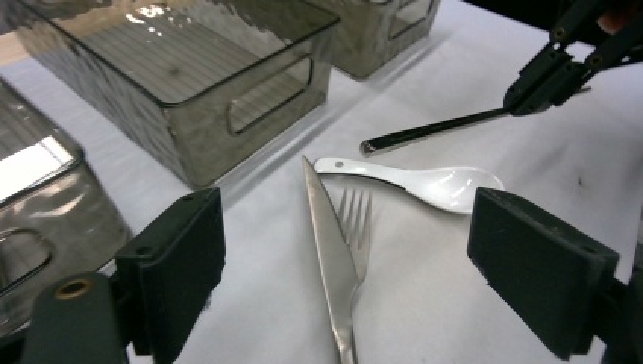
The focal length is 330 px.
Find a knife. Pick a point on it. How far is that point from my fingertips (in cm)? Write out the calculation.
Where the fingertips would meet: pixel (349, 204), depth ≈ 11.4 cm
Knife: pixel (340, 281), depth ≈ 18.5 cm
Forward = object depth − fingertip depth = 18.5 − 11.4 = 7.1 cm
Right of the fingertips ≈ 0.1 cm
Down from the fingertips ≈ 4.8 cm
Distance = √(forward² + right² + down²) = √(7.1² + 0.1² + 4.8²) = 8.6 cm
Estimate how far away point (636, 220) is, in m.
0.252
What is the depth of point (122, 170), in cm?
23.5
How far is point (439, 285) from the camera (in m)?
0.204
